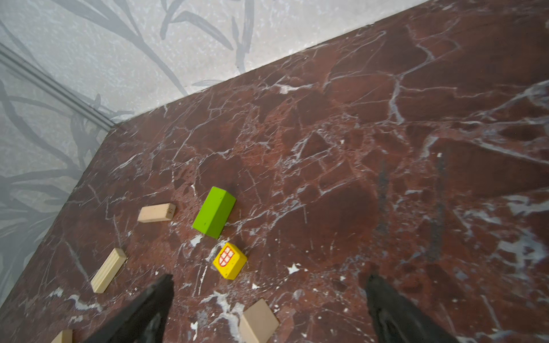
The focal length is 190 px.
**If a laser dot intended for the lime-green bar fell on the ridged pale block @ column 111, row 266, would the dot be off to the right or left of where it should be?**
left

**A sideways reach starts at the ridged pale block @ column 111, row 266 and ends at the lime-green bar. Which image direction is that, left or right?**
right

